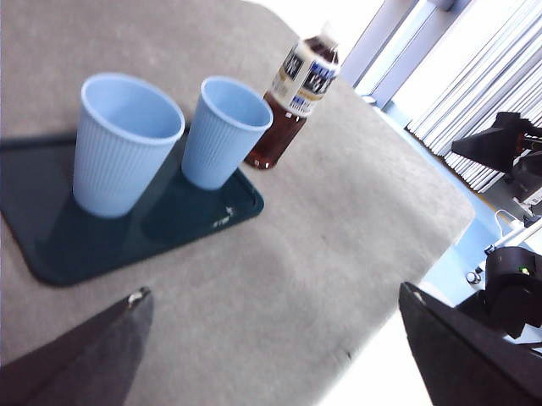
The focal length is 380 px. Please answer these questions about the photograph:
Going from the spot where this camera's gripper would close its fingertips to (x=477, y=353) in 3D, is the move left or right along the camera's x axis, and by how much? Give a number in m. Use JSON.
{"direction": "right", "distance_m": 0.041}

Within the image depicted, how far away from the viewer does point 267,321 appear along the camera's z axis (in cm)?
38.6

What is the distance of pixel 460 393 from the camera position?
88 millimetres

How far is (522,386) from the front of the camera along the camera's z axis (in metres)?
0.069

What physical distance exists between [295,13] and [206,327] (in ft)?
3.886

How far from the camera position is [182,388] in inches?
11.97

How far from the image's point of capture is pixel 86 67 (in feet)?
1.690

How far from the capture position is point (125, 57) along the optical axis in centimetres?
58.1

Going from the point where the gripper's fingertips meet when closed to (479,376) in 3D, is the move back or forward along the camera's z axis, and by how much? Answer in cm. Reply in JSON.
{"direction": "back", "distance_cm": 4.3}

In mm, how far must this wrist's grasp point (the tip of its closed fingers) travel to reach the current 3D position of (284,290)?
309

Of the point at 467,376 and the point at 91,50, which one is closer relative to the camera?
the point at 467,376

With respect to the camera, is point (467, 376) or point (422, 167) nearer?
point (467, 376)

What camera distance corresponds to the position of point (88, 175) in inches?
13.12

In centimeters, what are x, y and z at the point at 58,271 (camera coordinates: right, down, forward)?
(-17.6, 5.5, 31.2)

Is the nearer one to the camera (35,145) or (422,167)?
(35,145)

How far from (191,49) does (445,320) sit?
71.2cm

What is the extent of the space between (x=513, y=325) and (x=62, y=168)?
535 mm

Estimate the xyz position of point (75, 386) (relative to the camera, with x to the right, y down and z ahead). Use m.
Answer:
(-0.044, 0.040, 0.084)

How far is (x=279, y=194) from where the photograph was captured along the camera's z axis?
0.540 metres

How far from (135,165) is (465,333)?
0.952 feet

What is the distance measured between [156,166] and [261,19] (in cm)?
81.7

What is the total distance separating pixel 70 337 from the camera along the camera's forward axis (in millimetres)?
90

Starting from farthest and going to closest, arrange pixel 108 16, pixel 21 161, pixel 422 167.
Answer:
pixel 422 167, pixel 108 16, pixel 21 161

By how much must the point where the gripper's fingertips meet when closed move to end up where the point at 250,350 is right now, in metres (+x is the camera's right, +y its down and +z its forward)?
(-0.026, 0.106, 0.232)

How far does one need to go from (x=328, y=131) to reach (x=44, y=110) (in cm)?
49.2

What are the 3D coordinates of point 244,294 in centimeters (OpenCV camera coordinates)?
(-3.4, 9.4, 39.4)

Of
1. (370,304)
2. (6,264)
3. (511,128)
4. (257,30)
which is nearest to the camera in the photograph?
(6,264)
